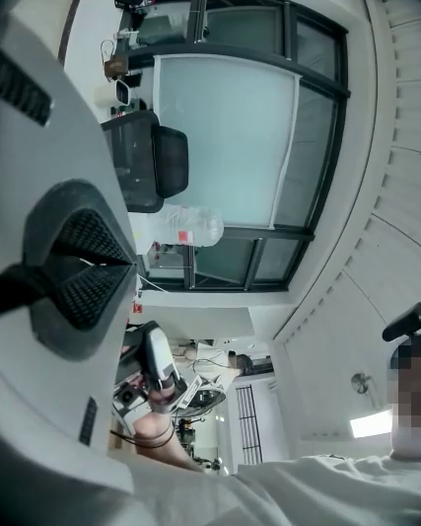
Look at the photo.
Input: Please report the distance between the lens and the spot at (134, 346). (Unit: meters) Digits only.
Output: 0.18
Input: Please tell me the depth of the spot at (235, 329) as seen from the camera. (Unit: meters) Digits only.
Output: 1.65
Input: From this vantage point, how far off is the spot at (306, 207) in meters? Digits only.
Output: 1.57
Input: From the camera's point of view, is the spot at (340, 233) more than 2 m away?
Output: no
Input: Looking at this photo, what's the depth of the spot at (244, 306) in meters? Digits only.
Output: 1.91
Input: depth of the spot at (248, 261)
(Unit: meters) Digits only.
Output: 1.89
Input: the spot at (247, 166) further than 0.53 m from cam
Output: yes
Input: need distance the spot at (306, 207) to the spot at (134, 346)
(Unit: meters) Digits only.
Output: 2.06
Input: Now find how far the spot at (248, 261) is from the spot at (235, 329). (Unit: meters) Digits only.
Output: 0.84
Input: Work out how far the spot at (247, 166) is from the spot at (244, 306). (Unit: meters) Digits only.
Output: 1.64
